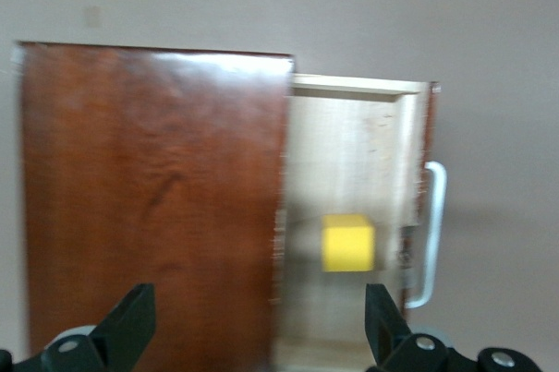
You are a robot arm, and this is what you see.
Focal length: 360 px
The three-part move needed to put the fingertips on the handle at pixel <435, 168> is 0.175 meters right, 0.034 meters up and 0.227 meters forward.
